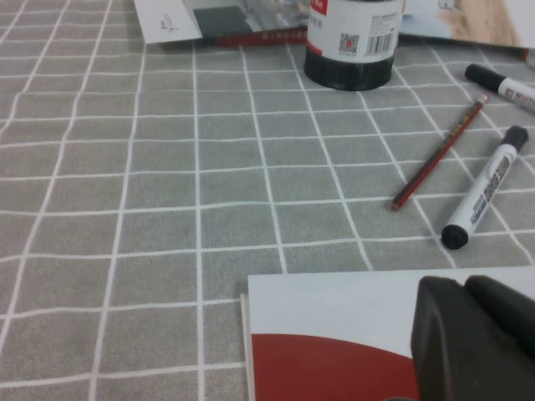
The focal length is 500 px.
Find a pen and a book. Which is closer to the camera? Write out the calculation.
Pen: at (460, 229), depth ~ 30.4 cm
Book: at (328, 334), depth ~ 25.7 cm
Comparison: 25.7 < 30.4
Closer to the camera: book
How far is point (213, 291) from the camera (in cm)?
28.2
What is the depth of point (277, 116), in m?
0.429
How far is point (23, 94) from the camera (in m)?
0.447
